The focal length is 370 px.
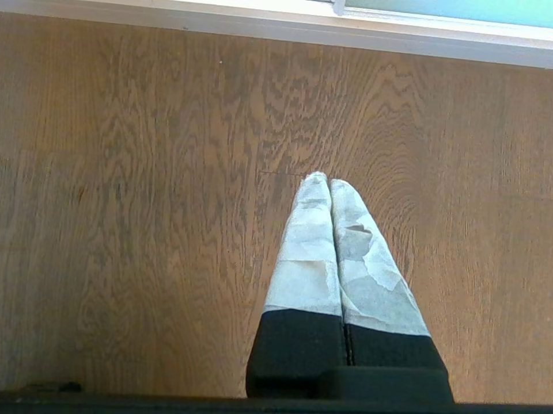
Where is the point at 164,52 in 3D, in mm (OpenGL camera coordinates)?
(-185, 258, -624)

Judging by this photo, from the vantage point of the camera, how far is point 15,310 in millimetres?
612

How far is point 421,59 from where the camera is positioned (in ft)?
1.997

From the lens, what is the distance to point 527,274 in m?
0.597

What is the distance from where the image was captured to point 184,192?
2.014ft

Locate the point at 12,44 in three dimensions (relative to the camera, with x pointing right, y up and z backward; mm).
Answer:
(-436, 270, -631)

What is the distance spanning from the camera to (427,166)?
0.604m

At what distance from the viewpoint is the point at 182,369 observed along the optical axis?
0.601 m

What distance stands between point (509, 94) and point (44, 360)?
2.885 feet

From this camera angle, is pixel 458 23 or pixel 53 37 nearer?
pixel 458 23

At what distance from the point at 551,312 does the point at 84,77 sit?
870 millimetres

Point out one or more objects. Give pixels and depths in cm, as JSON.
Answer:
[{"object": "wooden floor", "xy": [95, 173], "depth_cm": 61.9}]

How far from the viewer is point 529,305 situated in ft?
1.955

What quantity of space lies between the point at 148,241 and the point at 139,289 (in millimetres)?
78

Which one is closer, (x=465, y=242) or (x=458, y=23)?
(x=458, y=23)

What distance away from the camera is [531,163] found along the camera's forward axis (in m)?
0.601

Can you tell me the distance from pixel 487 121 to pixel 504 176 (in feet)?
0.314
